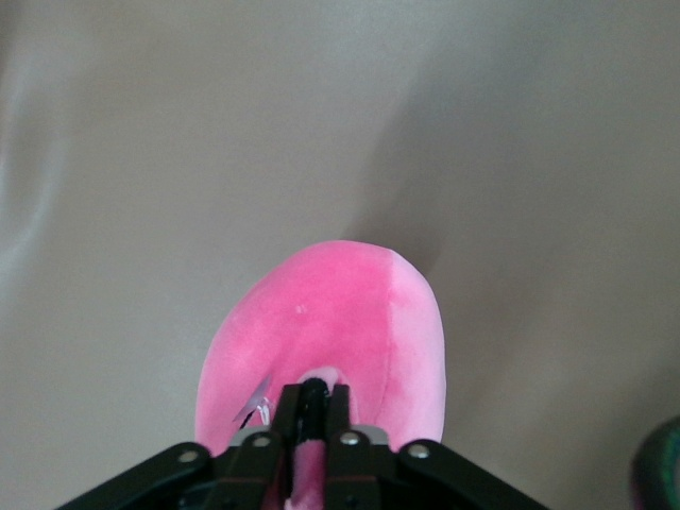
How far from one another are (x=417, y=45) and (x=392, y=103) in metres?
0.069

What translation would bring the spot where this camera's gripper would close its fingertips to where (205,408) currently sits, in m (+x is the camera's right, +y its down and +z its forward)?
(-0.047, 0.004, 0.009)

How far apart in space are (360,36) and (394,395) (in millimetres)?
432

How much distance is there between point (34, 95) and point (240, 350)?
0.524 meters

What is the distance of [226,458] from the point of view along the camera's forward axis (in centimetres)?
11.6

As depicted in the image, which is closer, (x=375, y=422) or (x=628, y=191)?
(x=375, y=422)

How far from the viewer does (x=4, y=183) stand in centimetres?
53.3

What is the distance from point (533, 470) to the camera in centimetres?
61.8

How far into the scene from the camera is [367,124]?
0.495 m

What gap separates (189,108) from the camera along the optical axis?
498mm

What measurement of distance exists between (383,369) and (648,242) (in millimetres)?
514

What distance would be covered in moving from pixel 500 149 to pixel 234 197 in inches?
13.22

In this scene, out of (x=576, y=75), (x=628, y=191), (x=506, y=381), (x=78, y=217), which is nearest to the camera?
(x=576, y=75)

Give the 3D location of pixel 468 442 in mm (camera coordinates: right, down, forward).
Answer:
(187, 277, 610)

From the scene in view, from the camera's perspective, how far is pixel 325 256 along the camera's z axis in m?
0.199

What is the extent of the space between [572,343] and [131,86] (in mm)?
661

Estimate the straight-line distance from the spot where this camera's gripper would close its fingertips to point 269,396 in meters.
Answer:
0.019

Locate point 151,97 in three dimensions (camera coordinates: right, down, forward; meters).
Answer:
(-0.232, -0.194, 0.496)

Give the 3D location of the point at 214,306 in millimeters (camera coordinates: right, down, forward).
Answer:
(-178, 69, 568)

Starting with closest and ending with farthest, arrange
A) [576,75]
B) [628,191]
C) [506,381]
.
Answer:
[576,75] → [628,191] → [506,381]

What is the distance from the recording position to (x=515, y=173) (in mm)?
502

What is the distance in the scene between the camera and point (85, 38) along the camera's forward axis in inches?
18.93

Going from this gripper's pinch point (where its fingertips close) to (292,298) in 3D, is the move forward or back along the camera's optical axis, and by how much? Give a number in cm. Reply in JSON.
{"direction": "forward", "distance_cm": 2.2}

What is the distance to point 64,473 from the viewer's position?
661 mm

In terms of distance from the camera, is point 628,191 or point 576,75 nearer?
point 576,75

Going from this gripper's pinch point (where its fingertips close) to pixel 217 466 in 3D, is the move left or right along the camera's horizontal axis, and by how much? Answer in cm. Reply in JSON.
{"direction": "left", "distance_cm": 2.3}
